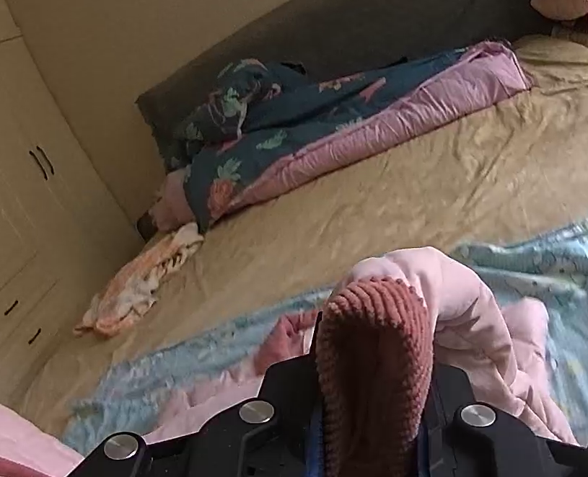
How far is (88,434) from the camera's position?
788 mm

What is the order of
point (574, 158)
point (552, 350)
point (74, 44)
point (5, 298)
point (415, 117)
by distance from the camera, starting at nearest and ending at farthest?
point (552, 350)
point (574, 158)
point (415, 117)
point (5, 298)
point (74, 44)

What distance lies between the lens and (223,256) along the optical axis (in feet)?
4.12

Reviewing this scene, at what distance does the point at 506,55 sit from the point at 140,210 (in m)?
2.54

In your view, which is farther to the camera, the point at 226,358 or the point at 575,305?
the point at 226,358

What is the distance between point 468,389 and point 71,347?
1524 millimetres

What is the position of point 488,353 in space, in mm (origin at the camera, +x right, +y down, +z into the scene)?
(63, 39, 134)

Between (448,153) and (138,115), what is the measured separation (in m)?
2.16

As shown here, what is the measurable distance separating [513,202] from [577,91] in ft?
1.52

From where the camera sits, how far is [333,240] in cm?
94.5

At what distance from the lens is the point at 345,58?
1880 mm

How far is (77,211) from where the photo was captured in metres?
2.69

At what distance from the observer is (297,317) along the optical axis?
0.69 meters

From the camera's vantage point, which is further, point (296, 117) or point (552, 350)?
point (296, 117)

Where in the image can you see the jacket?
[485, 315]

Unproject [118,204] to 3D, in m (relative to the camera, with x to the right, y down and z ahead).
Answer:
(-1.268, -0.230, 3.008)

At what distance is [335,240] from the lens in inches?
37.02

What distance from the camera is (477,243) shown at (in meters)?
0.61
